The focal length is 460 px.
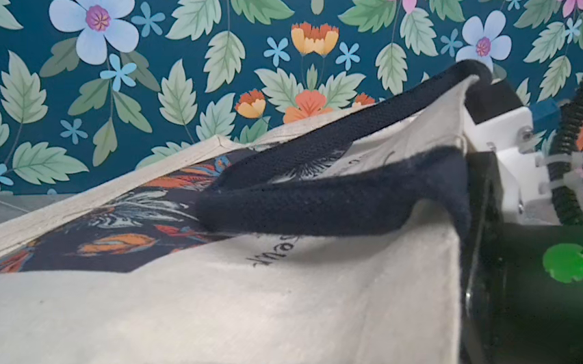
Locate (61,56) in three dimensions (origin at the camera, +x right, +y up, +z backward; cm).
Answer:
(-24.9, 12.5, -54.2)

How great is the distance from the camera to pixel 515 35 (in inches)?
25.46

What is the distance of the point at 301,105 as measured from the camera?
61.7 centimetres

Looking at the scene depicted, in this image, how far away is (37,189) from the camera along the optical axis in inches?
22.91

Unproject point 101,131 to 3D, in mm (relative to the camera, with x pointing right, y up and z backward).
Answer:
(-222, 53, -575)

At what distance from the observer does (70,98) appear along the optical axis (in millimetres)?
558

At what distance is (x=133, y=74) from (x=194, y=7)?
0.101 metres

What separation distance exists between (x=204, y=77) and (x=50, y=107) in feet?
0.571

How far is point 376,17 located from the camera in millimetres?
600

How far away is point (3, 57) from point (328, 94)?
36.5 centimetres

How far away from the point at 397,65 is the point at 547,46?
0.237 meters

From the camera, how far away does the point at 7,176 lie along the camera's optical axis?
572 millimetres

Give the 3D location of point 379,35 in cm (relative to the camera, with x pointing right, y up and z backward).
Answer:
(11.7, 17.4, -60.9)

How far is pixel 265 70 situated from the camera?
23.30 inches

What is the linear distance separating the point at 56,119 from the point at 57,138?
0.021m

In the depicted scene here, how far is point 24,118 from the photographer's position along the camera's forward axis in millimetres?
555

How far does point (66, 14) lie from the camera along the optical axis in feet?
1.738
